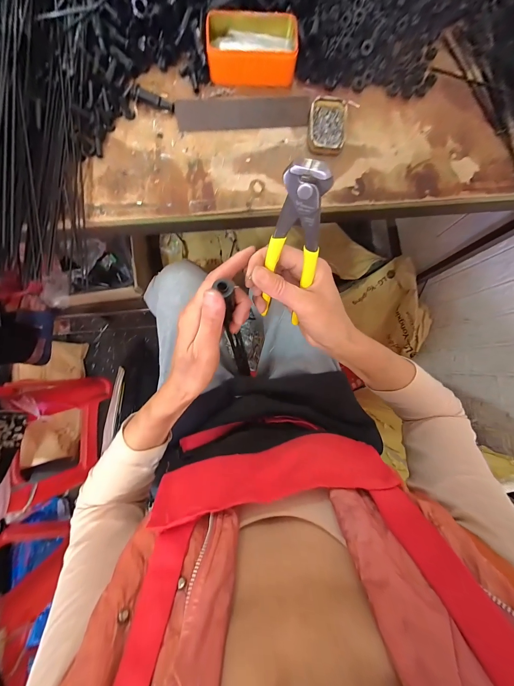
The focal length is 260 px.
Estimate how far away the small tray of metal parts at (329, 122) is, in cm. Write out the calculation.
Edges: (329, 96), (324, 155)
True span ≈ 9.9 cm
Span in pixels = sqrt((329 - 324)^2 + (155 - 96)^2) = 59 px
Depth = focal length * true span / span in pixels = 260 * 9.9 / 59 = 43.6 cm
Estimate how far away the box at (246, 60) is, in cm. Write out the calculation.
Edges: (206, 48), (298, 48)
True span ≈ 15.4 cm
Span in pixels = 298 - 206 = 92 px
Depth = focal length * true span / span in pixels = 260 * 15.4 / 92 = 43.5 cm
